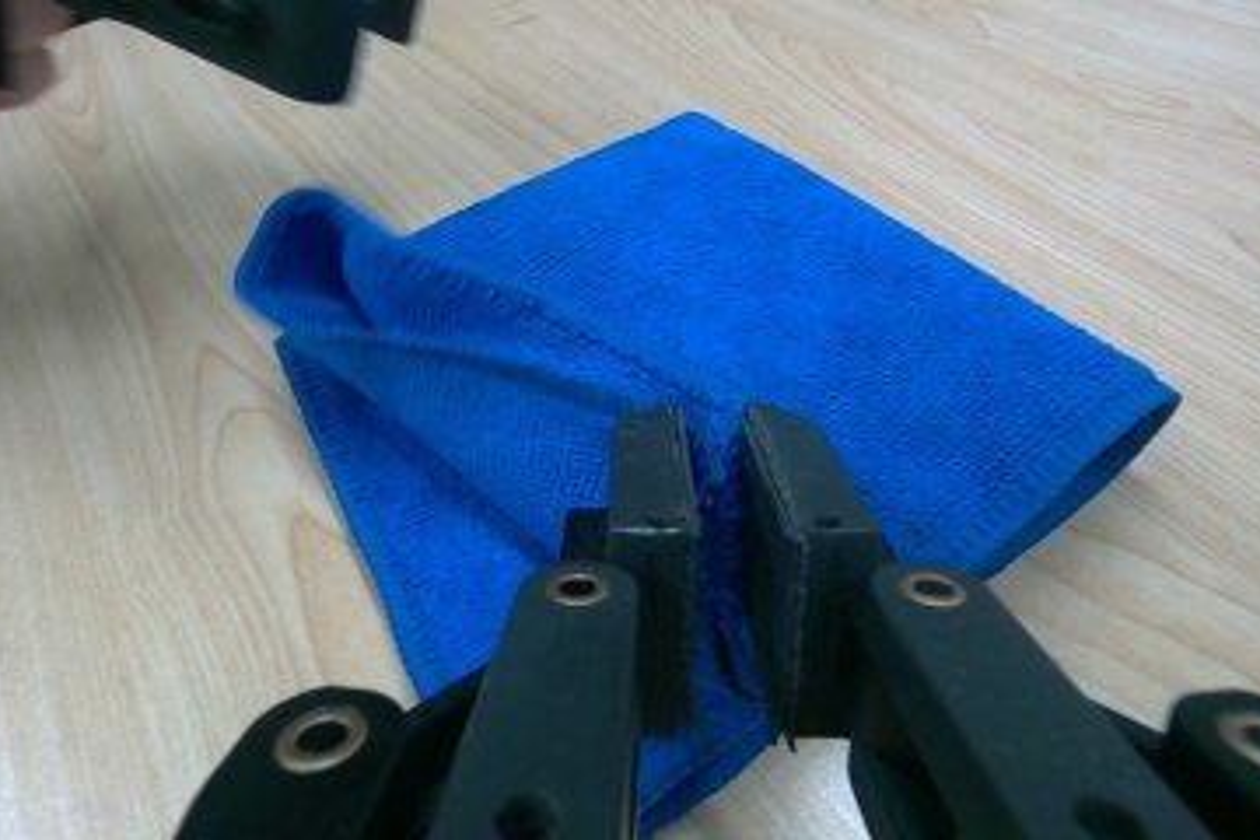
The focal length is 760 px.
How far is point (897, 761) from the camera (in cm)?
6.1
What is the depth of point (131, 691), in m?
0.148
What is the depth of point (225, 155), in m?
0.277
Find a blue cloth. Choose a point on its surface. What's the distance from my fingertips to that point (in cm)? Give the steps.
Where the fingertips would meet: pixel (702, 477), depth: about 11.2 cm
Blue cloth: pixel (677, 271), depth: about 18.3 cm
Forward = object depth - fingertip depth = 18.3 - 11.2 = 7.1 cm
Right of the fingertips: about 0.0 cm
Down from the fingertips: about -4.4 cm
Total distance = sqrt(forward^2 + right^2 + down^2) = sqrt(7.1^2 + 0.0^2 + (-4.4)^2) = 8.4 cm
